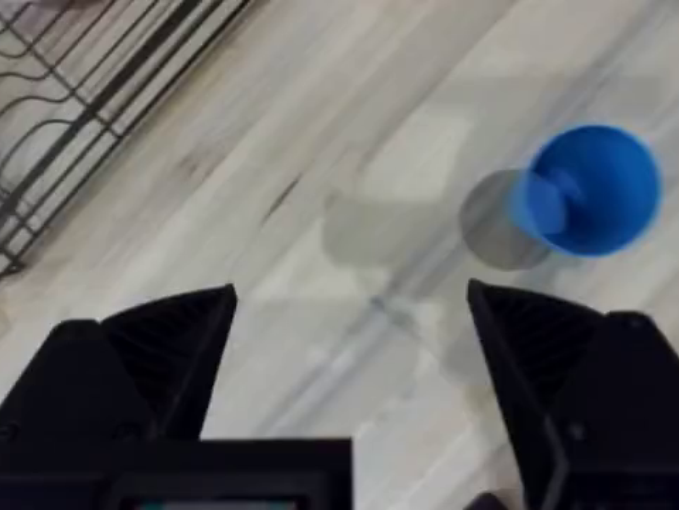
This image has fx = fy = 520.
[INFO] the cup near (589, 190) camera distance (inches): 14
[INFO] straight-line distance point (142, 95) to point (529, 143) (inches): 12
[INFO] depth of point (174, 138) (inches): 17
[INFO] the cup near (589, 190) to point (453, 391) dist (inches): 7
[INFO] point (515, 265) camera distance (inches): 16
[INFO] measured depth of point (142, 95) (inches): 17
